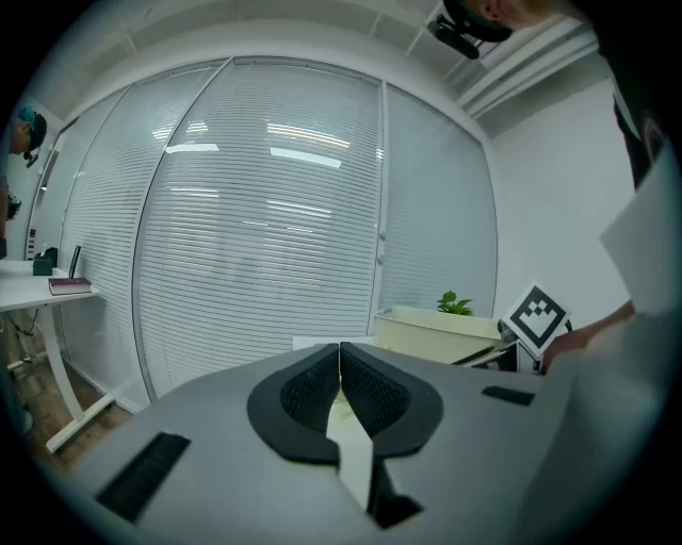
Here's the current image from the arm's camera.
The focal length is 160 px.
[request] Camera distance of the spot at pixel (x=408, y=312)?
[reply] Approx. 579 mm.
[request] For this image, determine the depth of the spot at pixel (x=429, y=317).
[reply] Approx. 531 mm.
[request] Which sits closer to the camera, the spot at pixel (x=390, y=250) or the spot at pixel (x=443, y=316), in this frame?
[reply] The spot at pixel (x=443, y=316).
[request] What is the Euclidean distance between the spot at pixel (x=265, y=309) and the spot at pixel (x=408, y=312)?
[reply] Approx. 543 mm.
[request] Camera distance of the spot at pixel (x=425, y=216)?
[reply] Approx. 767 mm.
